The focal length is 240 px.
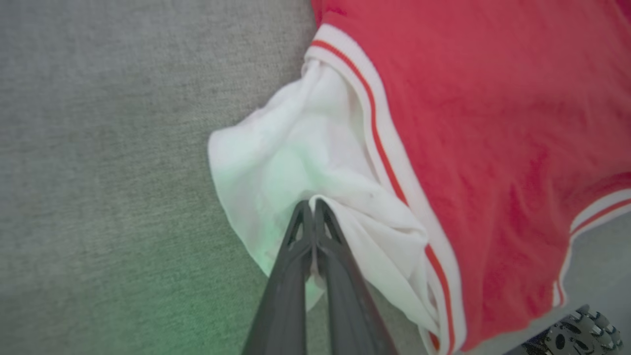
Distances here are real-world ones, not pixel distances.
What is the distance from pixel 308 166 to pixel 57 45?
0.110 metres

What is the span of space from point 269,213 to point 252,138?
3.1cm

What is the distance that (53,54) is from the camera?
0.290 feet

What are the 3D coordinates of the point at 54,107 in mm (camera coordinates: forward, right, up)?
(85, -96, 23)

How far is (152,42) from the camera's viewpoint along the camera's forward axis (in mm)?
96

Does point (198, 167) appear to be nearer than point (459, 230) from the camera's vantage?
Yes

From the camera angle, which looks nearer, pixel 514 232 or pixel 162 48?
pixel 162 48

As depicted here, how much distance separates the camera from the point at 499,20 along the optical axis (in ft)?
0.452

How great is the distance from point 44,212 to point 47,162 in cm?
1.8

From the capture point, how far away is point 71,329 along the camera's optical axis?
3.14 inches

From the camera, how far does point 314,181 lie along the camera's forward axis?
10.2 centimetres

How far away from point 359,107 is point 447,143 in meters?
0.053

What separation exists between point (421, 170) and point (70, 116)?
14.8 centimetres

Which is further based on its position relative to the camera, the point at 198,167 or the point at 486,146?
the point at 486,146

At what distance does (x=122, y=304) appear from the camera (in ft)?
0.275

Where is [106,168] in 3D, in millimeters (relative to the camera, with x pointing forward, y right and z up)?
(87, -76, 0)

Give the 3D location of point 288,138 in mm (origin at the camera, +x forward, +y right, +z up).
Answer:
(101, -10, 13)

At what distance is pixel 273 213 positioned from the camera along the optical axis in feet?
0.322

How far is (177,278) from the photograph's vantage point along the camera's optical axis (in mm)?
88

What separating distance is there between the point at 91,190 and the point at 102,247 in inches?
0.83

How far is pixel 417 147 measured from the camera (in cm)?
11.9
